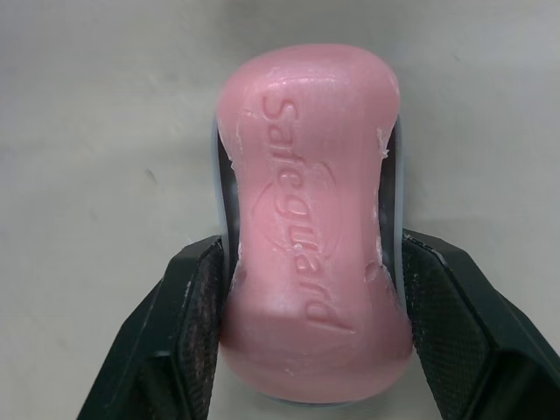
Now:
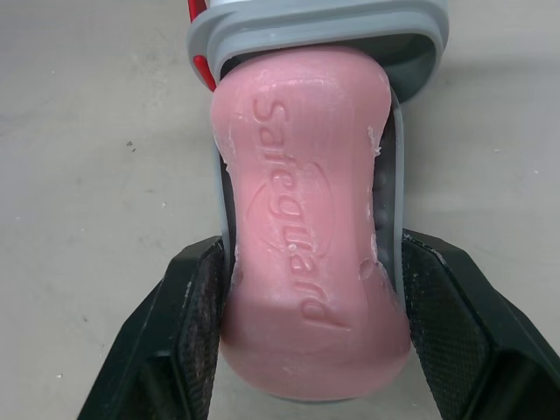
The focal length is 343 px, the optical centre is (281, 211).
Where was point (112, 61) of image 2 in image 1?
[138, 103]
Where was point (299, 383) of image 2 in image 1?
moved
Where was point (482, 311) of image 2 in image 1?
on the gripper
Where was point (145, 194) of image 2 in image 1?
hidden
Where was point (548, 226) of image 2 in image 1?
out of view
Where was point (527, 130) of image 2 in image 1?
out of view
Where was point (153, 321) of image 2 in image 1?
on the gripper
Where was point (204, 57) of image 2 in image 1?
moved
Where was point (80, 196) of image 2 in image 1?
[105, 261]
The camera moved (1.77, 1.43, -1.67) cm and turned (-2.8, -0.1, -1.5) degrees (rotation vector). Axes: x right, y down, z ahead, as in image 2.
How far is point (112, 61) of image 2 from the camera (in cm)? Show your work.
Match in image 1: (138, 103)
Lens distortion: small
Without the rotation = (138, 103) rotated by (2.8, 0.1, 1.5) degrees = (139, 81)
Shift in x = 139 - 112 = 27 px
Pixels from centre = 139 - 281 = -142 px
Depth = (focal length * move right - pixels from centre * move ahead) / shift = (343 * 1.77 - (-142) * (-1.67)) / 27 = (607.11 - 237.14) / 27 = 369.97 / 27 = 13.7 cm
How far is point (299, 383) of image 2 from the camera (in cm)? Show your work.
Match in image 1: it moved, so can't triangulate
Estimated depth ≈ 7.6 cm
